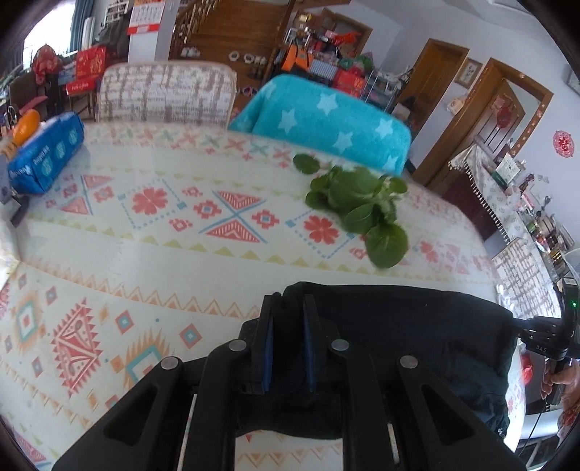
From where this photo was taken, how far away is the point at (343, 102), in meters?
0.484 m

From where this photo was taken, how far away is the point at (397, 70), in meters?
2.721 m

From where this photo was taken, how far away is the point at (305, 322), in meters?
0.100 m

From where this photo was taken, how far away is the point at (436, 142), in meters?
2.181 m

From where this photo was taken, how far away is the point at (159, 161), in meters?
0.311 m

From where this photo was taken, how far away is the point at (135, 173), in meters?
0.280 m

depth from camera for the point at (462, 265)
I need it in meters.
0.419 m

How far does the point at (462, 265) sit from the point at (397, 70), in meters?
4.171 m

